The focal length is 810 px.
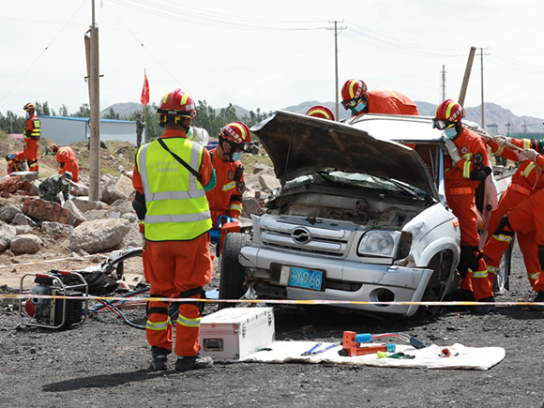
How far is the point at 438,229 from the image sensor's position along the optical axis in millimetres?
7716

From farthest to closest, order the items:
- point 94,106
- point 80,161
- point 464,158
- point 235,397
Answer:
point 80,161 → point 94,106 → point 464,158 → point 235,397

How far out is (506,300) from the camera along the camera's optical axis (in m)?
9.42

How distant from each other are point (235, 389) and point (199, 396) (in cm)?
28

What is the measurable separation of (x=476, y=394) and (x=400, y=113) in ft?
20.2

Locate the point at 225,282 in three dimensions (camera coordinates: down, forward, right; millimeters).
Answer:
(778, 8024, -459)

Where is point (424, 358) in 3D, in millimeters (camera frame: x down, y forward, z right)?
(1199, 6322, 1181)

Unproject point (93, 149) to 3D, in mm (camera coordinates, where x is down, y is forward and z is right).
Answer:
(-1332, 19860, -4376)

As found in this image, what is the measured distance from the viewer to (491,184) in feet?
31.0

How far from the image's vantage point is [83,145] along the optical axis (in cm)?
4498

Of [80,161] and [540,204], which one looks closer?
[540,204]

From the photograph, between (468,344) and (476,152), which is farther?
(476,152)

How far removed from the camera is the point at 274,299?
7.64 meters

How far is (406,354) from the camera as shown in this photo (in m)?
6.47

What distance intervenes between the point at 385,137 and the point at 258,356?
119 inches

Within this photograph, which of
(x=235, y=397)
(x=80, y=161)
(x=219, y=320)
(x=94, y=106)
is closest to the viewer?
(x=235, y=397)

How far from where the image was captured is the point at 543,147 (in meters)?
9.82

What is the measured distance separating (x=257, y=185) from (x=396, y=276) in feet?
60.7

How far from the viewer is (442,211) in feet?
25.8

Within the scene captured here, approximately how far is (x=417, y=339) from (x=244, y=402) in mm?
2398

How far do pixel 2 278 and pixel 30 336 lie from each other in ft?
14.1

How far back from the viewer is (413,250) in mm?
7257

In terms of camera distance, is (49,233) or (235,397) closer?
(235,397)
